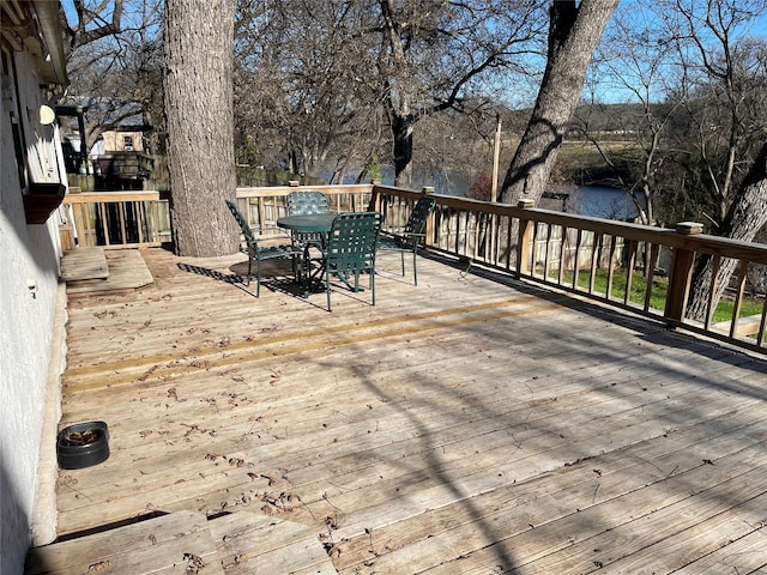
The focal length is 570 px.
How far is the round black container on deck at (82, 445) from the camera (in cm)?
243.2
